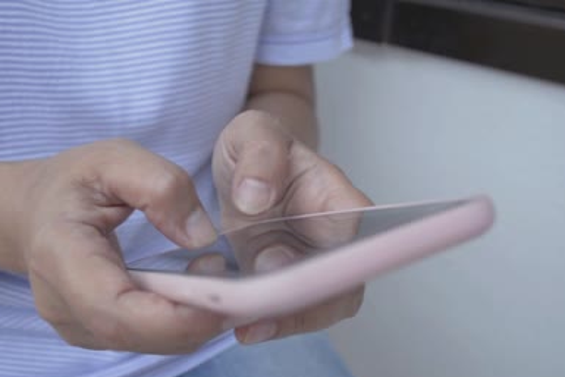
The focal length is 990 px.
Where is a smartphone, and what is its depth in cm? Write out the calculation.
Pixel: (308, 257)
Opposite edges: (141, 286), (493, 216)
Apparent size = √((493 - 141)² + (286 - 216)²) = 359 px
Physical size ≈ 14.9 cm
Distance = focal length · physical size / apparent size = 990 · 14.9 / 359 = 41.1 cm
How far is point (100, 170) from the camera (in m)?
0.487
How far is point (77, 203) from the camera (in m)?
0.487
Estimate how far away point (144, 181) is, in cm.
47.8
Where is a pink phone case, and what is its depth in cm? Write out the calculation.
Pixel: (325, 267)
Opposite edges: (140, 285), (492, 220)
Apparent size = √((492 - 140)² + (285 - 220)²) = 358 px
Physical size ≈ 14.1 cm
Distance = focal length · physical size / apparent size = 990 · 14.1 / 358 = 39.0 cm
